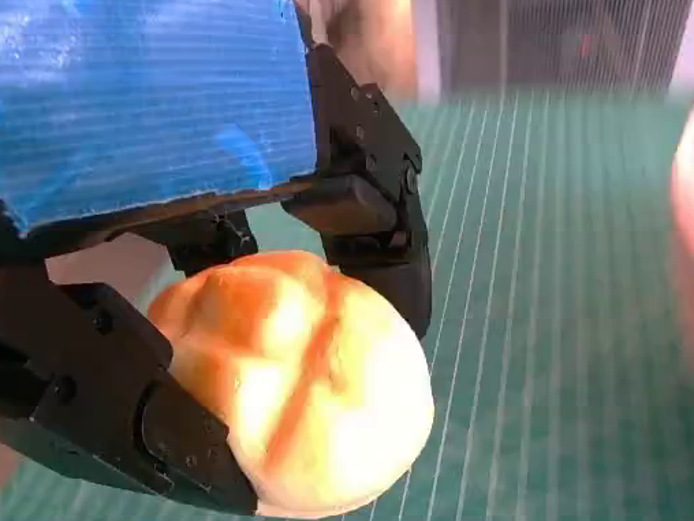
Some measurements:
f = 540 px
More than 0.092 m between the camera and the spot at pixel <670, 365>? True or false? true
Of the spot at pixel <179, 26> and the spot at pixel <282, 249>, which is a longer way from the camera? the spot at pixel <282, 249>
What's the straight distance from the spot at pixel <290, 6> over to the spot at pixel <282, 249>? 0.224 m
Measure the spot at pixel <670, 365> to the spot at pixel <574, 159>, straight line. 0.147 m
Compute the depth of the spot at pixel <290, 6> in camera coordinates. 0.081 m
